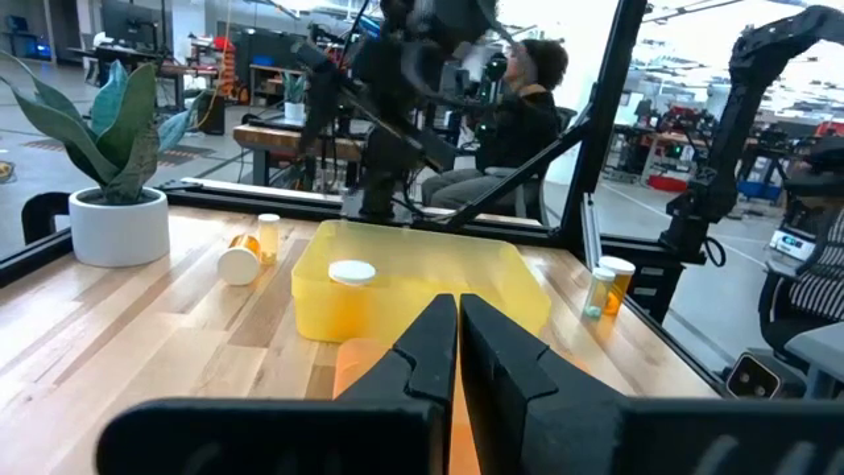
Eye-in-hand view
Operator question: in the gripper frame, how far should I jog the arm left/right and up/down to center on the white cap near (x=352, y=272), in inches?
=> 3.2in to the left; 4.7in down
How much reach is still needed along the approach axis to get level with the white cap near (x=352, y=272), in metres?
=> ~0.290m
